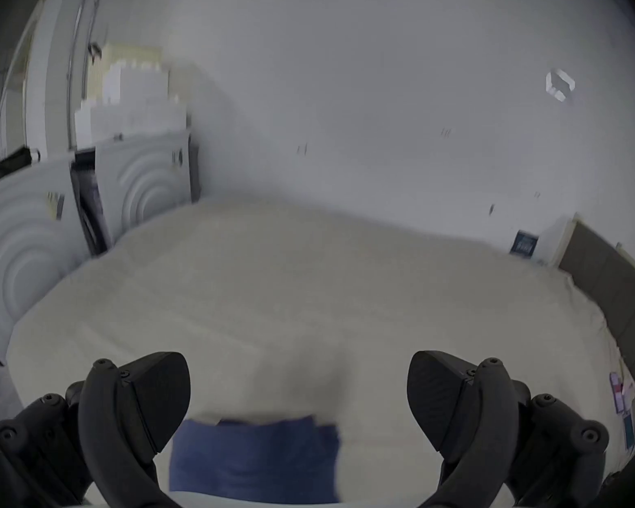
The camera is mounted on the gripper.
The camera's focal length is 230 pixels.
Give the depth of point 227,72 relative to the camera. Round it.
About 0.88 m.
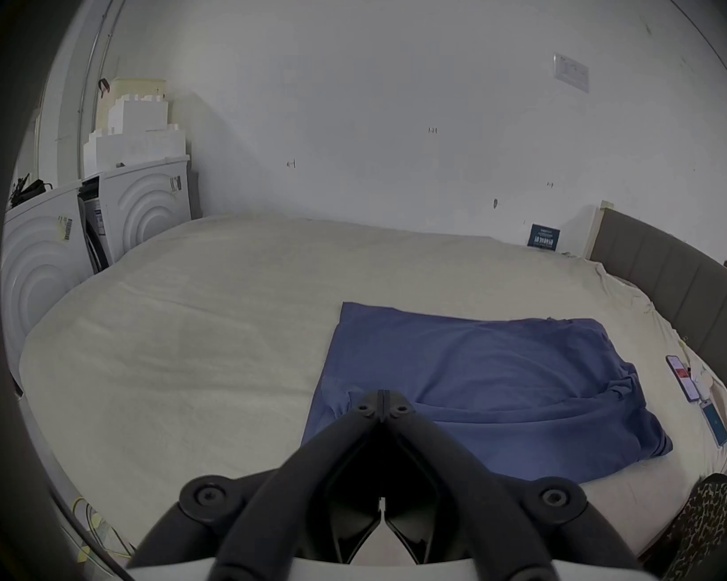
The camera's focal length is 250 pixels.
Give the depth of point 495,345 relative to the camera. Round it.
About 0.42 m.
